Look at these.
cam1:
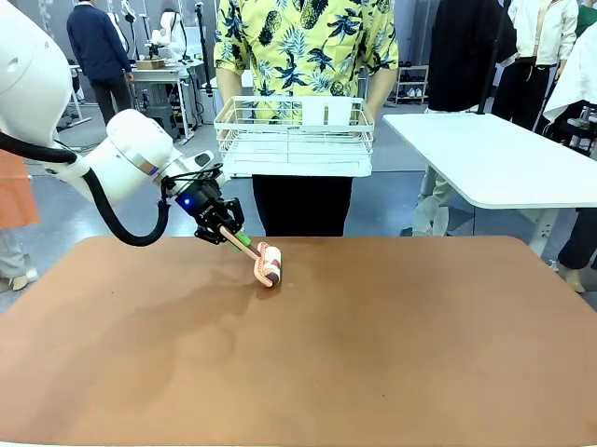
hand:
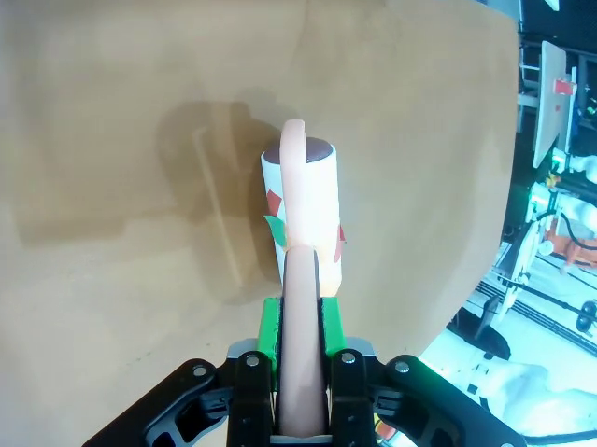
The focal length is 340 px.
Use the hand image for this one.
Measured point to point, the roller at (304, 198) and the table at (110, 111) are 103 millimeters apart.
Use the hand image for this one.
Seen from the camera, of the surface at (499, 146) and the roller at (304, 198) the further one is the surface at (499, 146).
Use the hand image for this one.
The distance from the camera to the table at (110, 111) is 137 millimeters.
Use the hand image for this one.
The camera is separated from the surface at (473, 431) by 70 millimeters.
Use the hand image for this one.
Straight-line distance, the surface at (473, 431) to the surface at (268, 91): 194 millimeters.
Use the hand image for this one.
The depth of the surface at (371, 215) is 303 millimeters.
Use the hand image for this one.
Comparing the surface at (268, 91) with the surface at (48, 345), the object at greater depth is the surface at (268, 91).
